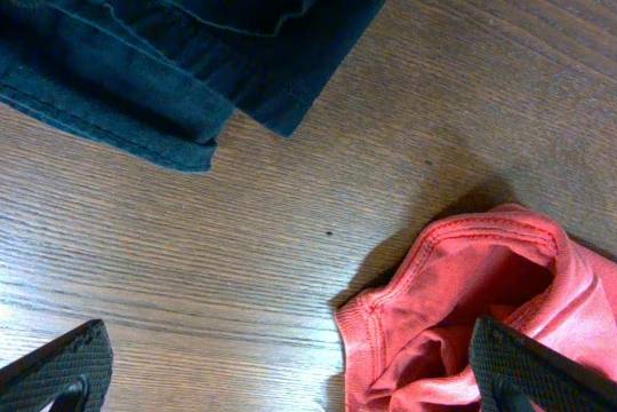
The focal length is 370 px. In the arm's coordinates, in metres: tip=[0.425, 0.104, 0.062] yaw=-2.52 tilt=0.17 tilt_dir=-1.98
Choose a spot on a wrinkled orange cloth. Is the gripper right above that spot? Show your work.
Wrinkled orange cloth: pixel (494, 263)
Going straight down, the gripper lands at: (268, 226)
Gap right in the image ~ 0.100 m
Gap up in the image ~ -0.016 m
Image right, in the arm's axes = (cos(yaw), sin(yaw)) = (cos(-2.52), sin(-2.52)) = (-0.813, -0.582)
Image up, in the arm's axes = (-sin(yaw), cos(yaw)) = (0.582, -0.813)
Move = gap right * image right + gap up * image up = 0.100 * (-0.813, -0.582) + (-0.016) * (0.582, -0.813) = (-0.091, -0.045) m
Target = tip + move = (0.425, 0.104) + (-0.091, -0.045) = (0.334, 0.059) m
Length of the move = sqrt((-0.091)**2 + (-0.045)**2) = 0.102 m
Lined up (within 0.02 m)? 0.102 >= 0.02, so no
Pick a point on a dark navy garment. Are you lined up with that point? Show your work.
Dark navy garment: pixel (134, 72)
Going straight down, the gripper lands at: (268, 226)
Gap right in the image ~ -0.038 m
Gap up in the image ~ 0.063 m
Image right, in the arm's axes = (cos(yaw), sin(yaw)) = (cos(-2.52), sin(-2.52)) = (-0.813, -0.582)
Image up, in the arm's axes = (-sin(yaw), cos(yaw)) = (0.582, -0.813)
Move = gap right * image right + gap up * image up = -0.038 * (-0.813, -0.582) + 0.063 * (0.582, -0.813) = (0.068, -0.029) m
Target = tip + move = (0.425, 0.104) + (0.068, -0.029) = (0.493, 0.075) m
Length of the move = sqrt(0.068**2 + (-0.029)**2) = 0.074 m
Lined up (within 0.02 m)? 0.074 >= 0.02, so no
